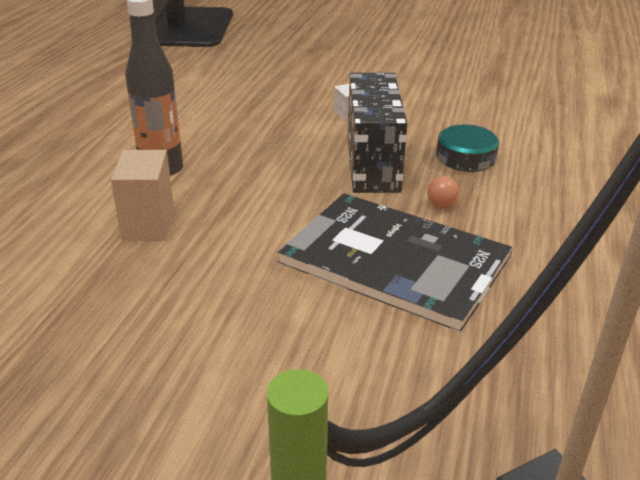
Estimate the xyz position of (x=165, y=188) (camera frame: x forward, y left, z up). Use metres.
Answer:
(0.857, 0.183, 0.061)

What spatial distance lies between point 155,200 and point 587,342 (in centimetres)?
48.8

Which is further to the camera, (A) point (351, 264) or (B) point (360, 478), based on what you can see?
(A) point (351, 264)

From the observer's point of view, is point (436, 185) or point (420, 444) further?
point (436, 185)

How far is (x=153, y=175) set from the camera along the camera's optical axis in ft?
2.679

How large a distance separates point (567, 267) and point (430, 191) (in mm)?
524

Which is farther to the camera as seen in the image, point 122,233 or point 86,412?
point 122,233

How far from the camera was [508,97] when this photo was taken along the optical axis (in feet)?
3.965

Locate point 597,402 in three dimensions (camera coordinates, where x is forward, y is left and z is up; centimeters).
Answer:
(48.4, -18.5, -10.8)

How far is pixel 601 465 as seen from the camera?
1.968 ft

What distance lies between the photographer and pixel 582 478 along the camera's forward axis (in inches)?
22.49

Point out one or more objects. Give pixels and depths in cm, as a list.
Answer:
- monitor (190, 24): 146.5 cm

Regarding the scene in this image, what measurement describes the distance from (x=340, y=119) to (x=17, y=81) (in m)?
0.568

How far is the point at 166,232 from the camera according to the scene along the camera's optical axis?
2.823 ft

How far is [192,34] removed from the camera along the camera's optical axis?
141.7 cm

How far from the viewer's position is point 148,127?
36.91 inches

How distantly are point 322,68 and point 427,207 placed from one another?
1.587 ft

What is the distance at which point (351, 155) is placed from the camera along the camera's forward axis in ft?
3.212
